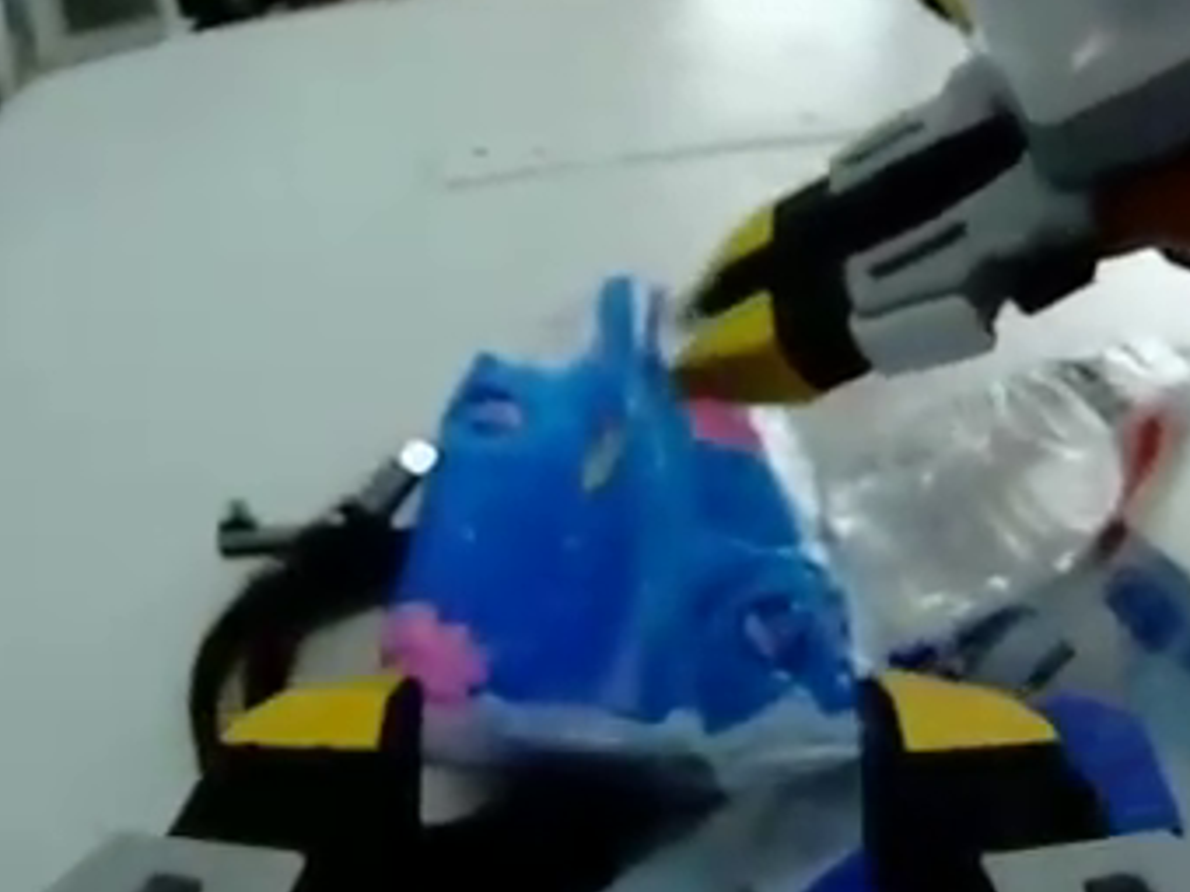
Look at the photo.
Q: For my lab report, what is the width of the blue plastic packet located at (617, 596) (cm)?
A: 9.2 centimetres
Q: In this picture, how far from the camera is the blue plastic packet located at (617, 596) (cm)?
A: 14.2 centimetres
